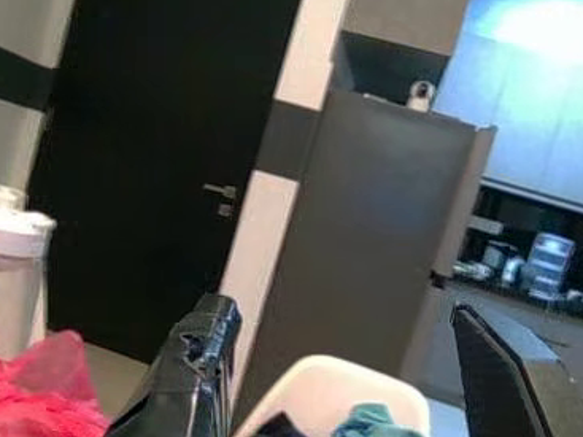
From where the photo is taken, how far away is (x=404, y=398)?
1008 mm

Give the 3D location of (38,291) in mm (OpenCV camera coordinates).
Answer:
(-213, 62, 534)

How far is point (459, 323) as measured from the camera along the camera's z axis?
104mm

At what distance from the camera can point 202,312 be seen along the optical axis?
0.100m

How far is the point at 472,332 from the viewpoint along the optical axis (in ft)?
0.318

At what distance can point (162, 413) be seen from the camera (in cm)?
7.6

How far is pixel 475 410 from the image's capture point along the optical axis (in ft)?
0.305

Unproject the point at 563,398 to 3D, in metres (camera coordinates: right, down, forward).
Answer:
(0.033, 0.022, 0.077)

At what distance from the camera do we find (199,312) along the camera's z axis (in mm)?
101

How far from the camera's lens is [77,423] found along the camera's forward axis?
0.439 meters

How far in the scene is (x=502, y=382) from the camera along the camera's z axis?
3.30 inches
